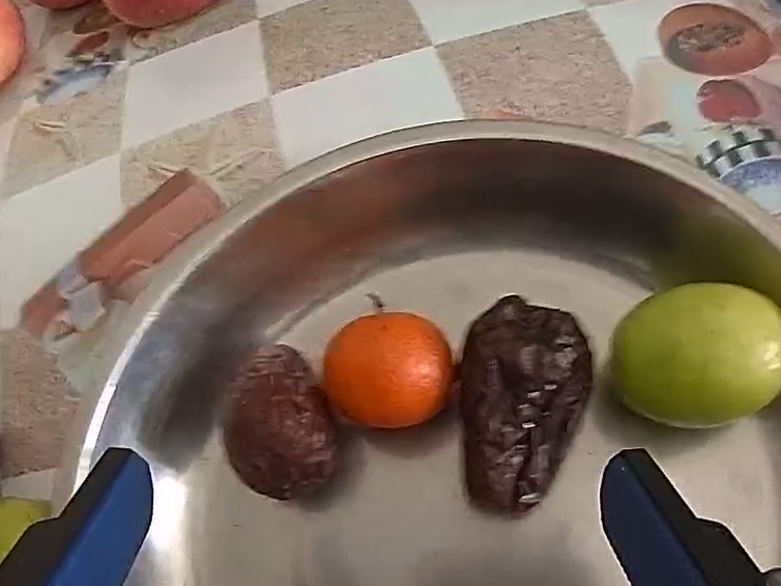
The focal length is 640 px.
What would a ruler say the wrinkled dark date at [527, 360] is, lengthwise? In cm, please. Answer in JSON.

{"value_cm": 5.3}

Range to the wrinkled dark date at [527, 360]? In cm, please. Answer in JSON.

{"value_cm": 15.1}

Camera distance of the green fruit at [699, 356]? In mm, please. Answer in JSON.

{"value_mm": 143}

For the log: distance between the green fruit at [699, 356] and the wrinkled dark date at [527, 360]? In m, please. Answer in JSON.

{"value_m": 0.044}

